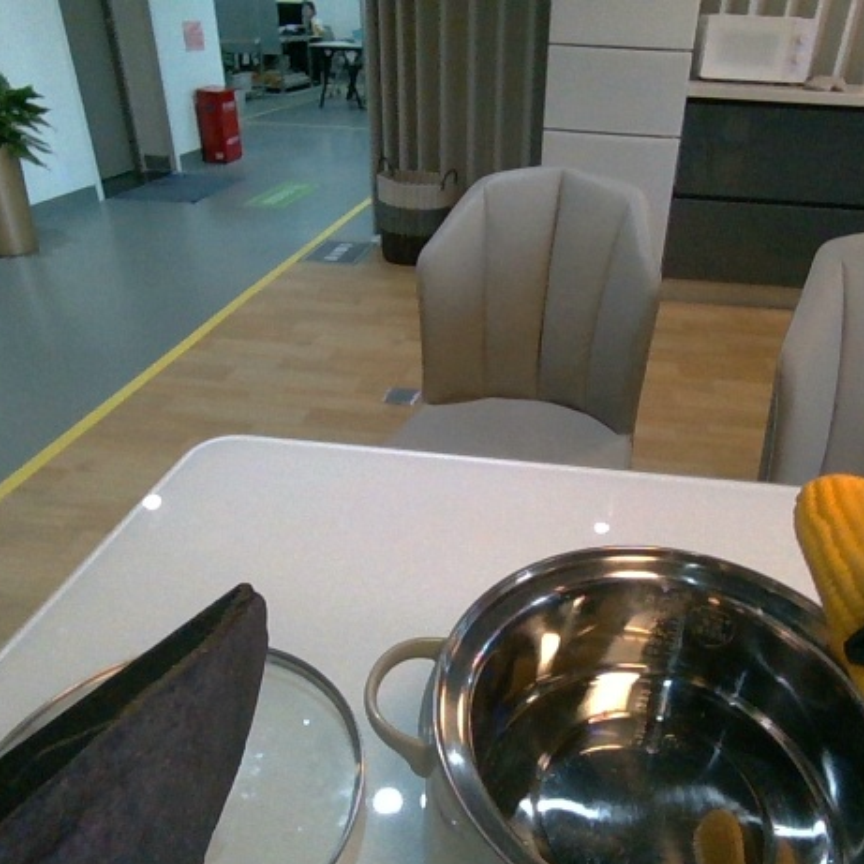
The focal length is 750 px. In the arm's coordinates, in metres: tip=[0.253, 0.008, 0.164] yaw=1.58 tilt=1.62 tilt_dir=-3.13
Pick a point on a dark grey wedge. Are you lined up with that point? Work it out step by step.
Dark grey wedge: pixel (94, 769)
Going straight down, the gripper lands: below the picture
Gap right in the picture ≈ -0.046 m
Gap up in the picture ≈ -0.035 m (measured in the arm's xy plane; from this camera angle, the point appears above the landing spot)
Picture right, in the arm's axes = (cos(yaw), sin(yaw)) = (cos(1.58), sin(1.58)) = (-0.009, 1.000)
Picture up, in the arm's axes = (-sin(yaw), cos(yaw)) = (-1.000, -0.009)
Move = gap right · picture right + gap up · picture up = -0.046 · (-0.009, 1.000) + (-0.035) · (-1.000, -0.009) = (0.035, -0.046) m
Target = tip + move = (0.253, 0.008) + (0.035, -0.046) = (0.288, -0.038) m
Length of the move = √(0.035² + (-0.046)²) = 0.058 m
Lined up (within 0.02 m)? 0.058 ≥ 0.02, so no
